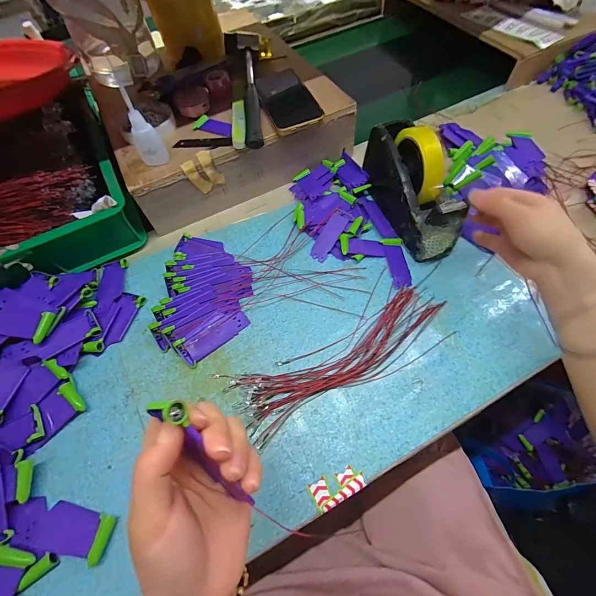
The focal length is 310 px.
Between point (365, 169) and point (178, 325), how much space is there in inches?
14.08

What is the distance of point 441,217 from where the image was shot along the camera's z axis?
36.5 cm

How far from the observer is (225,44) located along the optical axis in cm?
51.8

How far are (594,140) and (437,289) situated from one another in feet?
1.43

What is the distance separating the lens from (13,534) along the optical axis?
292 millimetres

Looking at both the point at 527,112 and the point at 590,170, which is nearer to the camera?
the point at 590,170

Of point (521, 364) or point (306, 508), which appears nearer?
point (306, 508)

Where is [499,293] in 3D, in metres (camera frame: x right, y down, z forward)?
(0.258, -0.005, 0.398)

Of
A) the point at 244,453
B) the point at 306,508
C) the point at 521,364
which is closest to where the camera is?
the point at 244,453

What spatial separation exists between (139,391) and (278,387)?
0.16 meters

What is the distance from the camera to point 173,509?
16.1 cm

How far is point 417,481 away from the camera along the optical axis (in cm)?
43.1

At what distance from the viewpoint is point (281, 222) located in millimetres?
476

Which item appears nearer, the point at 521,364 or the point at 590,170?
the point at 521,364

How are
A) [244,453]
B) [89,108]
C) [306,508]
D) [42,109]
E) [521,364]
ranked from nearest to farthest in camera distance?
[244,453]
[306,508]
[521,364]
[42,109]
[89,108]

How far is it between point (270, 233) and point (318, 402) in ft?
0.83

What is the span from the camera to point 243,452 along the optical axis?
0.579ft

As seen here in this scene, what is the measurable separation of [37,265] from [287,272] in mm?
332

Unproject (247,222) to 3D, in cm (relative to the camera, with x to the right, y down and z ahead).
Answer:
(-8.0, -11.8, 48.6)

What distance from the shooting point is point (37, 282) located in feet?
1.31

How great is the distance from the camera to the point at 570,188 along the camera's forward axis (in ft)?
1.54

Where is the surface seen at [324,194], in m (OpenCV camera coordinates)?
(0.040, -0.157, 0.473)

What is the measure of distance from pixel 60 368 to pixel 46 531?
0.16 m
